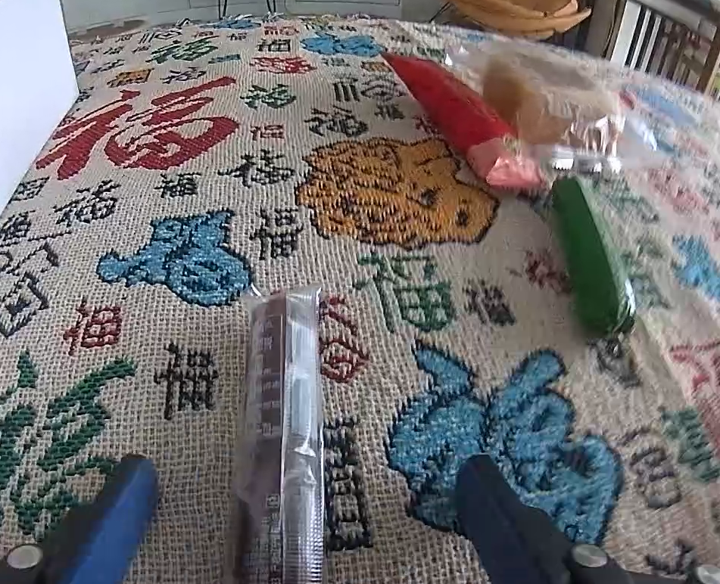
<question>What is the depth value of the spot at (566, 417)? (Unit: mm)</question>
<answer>About 138 millimeters from the camera.</answer>
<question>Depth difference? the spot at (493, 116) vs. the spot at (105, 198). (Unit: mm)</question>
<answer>36 millimeters behind.</answer>
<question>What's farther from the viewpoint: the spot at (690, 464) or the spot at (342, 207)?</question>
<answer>The farther one is the spot at (342, 207).</answer>
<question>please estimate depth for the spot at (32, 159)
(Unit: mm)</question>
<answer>Maybe 213 millimeters.</answer>
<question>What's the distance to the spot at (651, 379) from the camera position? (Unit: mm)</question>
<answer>152 millimeters, roughly.</answer>
